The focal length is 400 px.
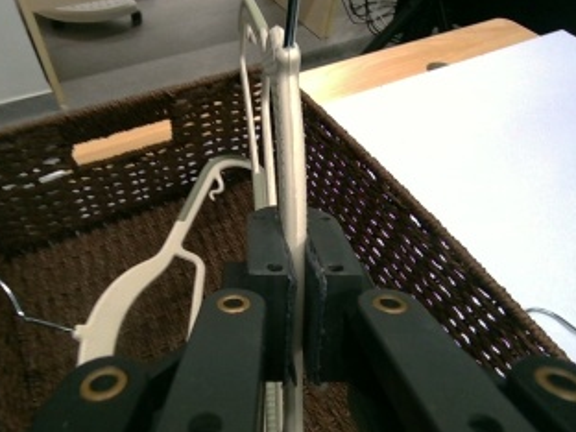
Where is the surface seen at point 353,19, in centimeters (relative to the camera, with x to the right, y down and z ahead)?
(30.0, -92.3, 191.6)

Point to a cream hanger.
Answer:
(287, 135)

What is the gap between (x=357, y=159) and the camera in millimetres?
282

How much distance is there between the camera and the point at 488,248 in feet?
1.306

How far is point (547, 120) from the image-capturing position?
1.771 ft

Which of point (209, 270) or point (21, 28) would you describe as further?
point (21, 28)

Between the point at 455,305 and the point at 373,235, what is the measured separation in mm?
73

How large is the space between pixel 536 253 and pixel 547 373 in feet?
1.290

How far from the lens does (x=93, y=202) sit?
328mm

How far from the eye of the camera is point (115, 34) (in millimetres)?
1658

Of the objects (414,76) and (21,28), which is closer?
(414,76)

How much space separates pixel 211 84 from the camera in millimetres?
315

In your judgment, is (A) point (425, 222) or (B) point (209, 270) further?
(B) point (209, 270)

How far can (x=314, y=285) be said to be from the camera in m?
0.082

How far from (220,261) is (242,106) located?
0.137m

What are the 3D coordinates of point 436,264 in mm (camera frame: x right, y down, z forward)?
(89, 30, 254)

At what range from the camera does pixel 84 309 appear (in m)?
0.298

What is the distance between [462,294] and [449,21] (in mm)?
1622
